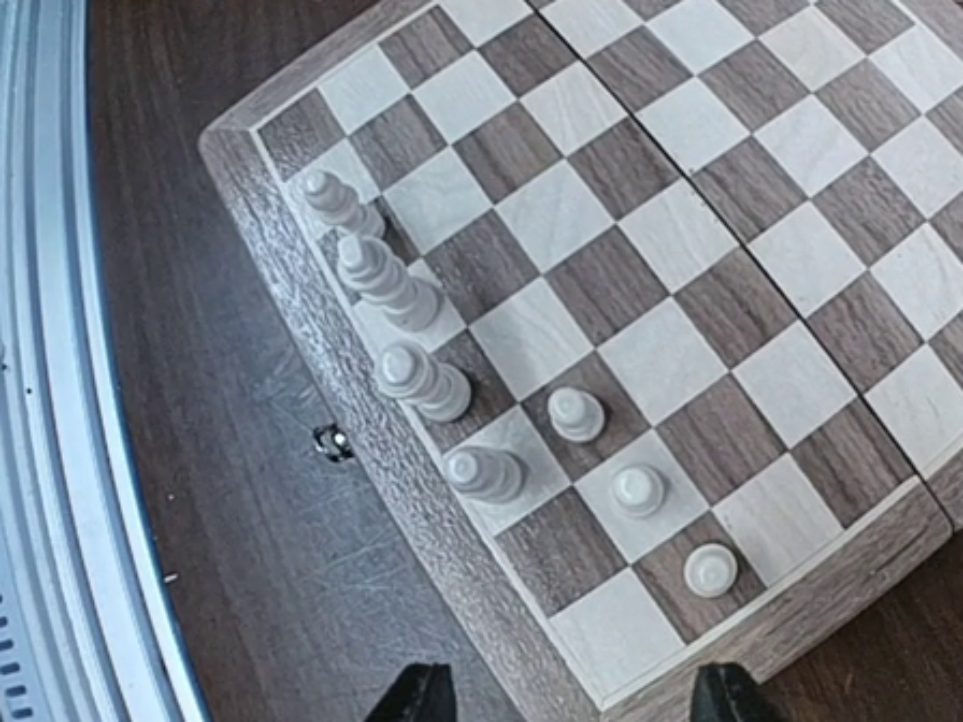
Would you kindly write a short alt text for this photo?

A top-down view of white chess pieces grouped near one corner of a wooden chessboard, with dark gripper tips at the bottom edge.

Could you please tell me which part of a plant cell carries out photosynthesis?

The chloroplast

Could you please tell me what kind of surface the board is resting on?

It is resting on a dark brown surface that looks like wood.

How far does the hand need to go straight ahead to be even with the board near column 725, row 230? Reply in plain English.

The gripper's remaining advance to be level with the board near column 725, row 230 is 16.2 cm.

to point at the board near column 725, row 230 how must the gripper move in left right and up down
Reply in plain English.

The lateral and vertical move bringing the gripper in line with the board near column 725, row 230 is 5.1 cm right and 1.8 cm up.

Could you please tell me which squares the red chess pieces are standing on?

The chess pieces in view are actually white rather than red, and they stand on both light and dark squares near one corner.

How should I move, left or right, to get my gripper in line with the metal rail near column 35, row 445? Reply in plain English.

The side of the gripper that the metal rail near column 35, row 445 is on is the left.

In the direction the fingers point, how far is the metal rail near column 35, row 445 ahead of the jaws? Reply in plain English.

Looking down the gripper's axis, the fingertips are behind the metal rail near column 35, row 445 by 16.3 cm.

